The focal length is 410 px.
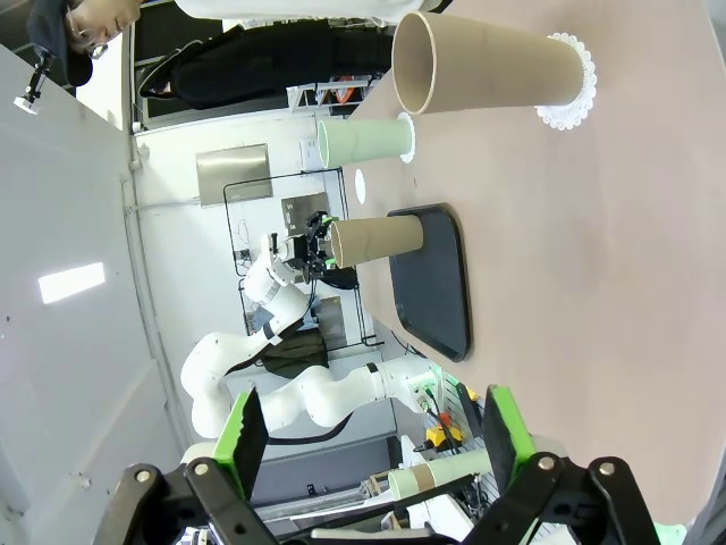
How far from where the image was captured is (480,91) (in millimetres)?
284

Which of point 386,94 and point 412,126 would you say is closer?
point 412,126

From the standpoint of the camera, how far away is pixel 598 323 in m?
0.356

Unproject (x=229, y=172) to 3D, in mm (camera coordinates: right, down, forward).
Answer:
(-1510, -1227, 4276)

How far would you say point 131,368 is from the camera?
133.65 inches

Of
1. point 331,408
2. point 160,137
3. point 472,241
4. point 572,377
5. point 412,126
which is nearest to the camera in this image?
point 572,377

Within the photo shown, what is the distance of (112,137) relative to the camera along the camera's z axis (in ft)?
11.348

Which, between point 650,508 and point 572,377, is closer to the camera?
point 650,508

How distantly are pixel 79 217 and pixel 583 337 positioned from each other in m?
3.481

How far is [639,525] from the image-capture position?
6.7cm

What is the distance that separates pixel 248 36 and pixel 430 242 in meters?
2.077

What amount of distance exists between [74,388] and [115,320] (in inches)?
42.72

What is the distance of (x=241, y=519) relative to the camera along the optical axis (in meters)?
0.082

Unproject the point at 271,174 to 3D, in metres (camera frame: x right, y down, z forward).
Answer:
(-1.045, -1.203, 4.371)

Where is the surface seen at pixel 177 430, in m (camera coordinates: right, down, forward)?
(-2.265, 1.778, 4.366)

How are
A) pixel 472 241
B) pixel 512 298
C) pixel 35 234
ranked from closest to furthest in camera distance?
pixel 512 298 → pixel 472 241 → pixel 35 234

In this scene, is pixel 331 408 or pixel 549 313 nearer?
pixel 549 313

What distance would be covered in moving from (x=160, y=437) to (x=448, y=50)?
4498mm

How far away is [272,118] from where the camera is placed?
4.317m

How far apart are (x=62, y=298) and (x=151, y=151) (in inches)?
95.13

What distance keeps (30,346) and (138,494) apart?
2584mm

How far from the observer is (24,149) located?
6.007 feet

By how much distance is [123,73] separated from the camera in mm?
3501
